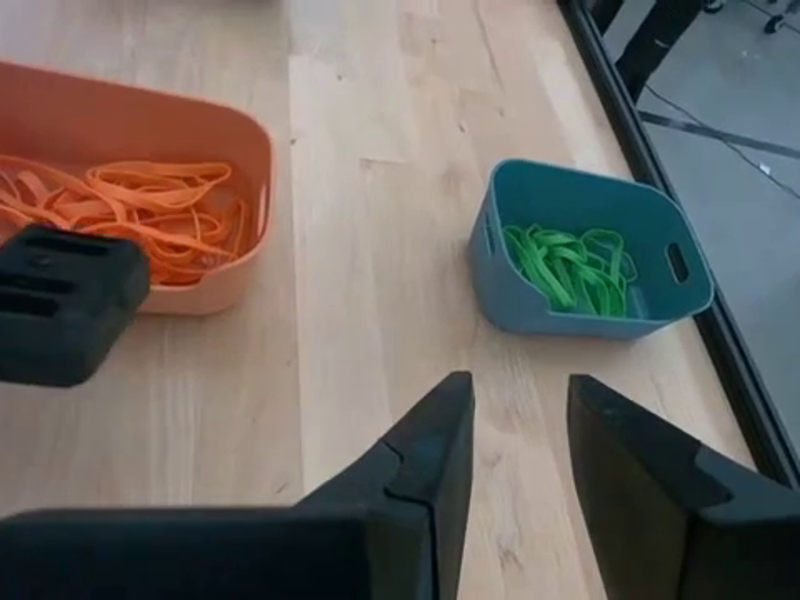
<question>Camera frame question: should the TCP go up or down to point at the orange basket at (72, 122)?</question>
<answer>up</answer>
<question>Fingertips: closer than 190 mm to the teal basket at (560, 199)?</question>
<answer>no</answer>
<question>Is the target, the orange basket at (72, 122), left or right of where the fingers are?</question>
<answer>left</answer>
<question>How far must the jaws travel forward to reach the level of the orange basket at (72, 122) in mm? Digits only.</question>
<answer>182</answer>
